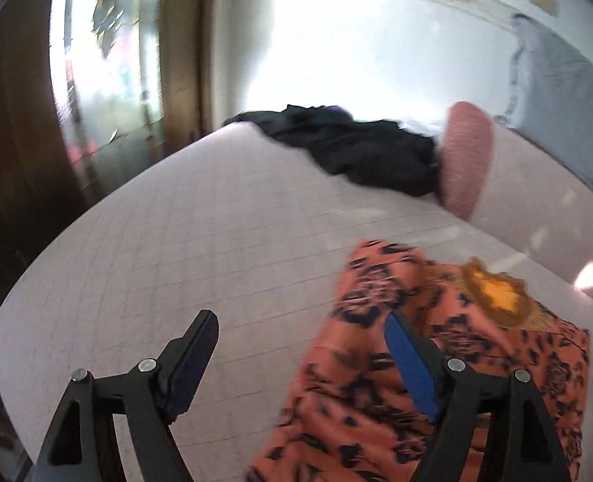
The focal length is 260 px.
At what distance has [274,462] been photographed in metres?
0.142

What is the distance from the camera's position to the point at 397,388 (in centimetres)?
18.9

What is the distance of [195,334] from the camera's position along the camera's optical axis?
87 millimetres

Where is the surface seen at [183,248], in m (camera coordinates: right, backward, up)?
(-0.147, -0.314, -0.009)

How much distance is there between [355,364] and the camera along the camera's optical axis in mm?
202

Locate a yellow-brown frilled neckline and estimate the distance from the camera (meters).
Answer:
(500,292), 0.287 meters

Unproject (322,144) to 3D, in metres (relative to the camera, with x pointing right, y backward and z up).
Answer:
(0.052, -0.489, 0.194)

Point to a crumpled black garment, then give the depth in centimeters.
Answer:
[363, 146], 42.9 centimeters

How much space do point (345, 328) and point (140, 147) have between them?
842 millimetres

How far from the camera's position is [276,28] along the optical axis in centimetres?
64.5

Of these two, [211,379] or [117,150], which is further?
[117,150]

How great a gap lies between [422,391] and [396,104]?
2.573ft

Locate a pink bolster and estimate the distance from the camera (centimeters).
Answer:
(465, 158), 42.5 centimeters

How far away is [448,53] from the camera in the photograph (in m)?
0.478

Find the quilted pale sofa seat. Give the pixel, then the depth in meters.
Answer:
[175,250], 0.309 meters

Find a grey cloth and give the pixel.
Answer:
[563, 104]

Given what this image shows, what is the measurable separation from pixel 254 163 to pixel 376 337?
0.381 meters

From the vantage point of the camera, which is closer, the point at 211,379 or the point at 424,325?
the point at 211,379

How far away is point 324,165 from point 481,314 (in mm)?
362

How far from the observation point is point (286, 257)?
322mm

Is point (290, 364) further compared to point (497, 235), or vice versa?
point (497, 235)

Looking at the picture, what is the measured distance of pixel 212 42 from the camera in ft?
2.272
